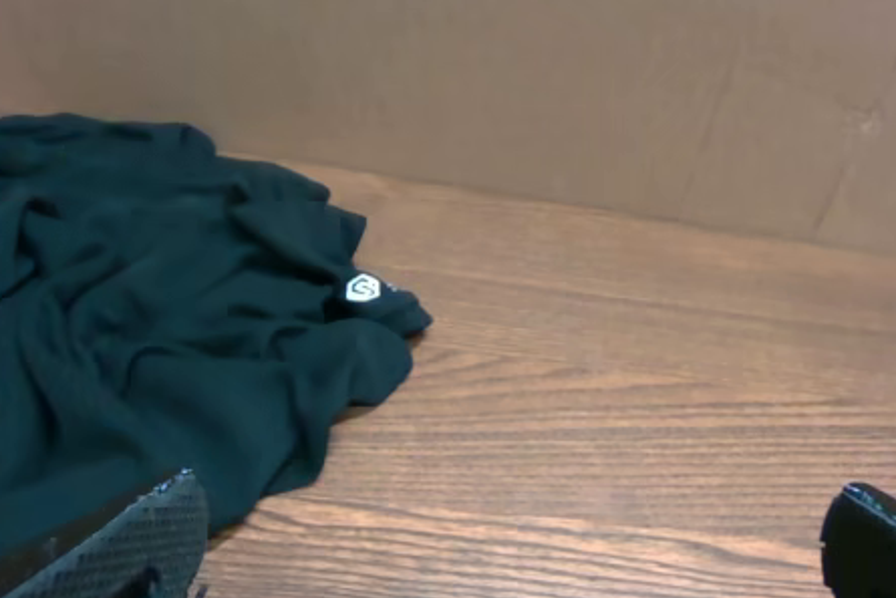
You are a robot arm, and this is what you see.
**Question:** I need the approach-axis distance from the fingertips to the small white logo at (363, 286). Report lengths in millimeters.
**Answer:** 257 millimeters

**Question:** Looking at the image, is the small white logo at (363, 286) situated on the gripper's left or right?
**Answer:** left

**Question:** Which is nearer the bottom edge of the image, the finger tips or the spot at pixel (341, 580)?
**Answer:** the spot at pixel (341, 580)

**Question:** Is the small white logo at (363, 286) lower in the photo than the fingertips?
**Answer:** no

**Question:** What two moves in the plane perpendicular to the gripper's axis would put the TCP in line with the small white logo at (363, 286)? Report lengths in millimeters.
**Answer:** left: 87 millimeters and down: 96 millimeters

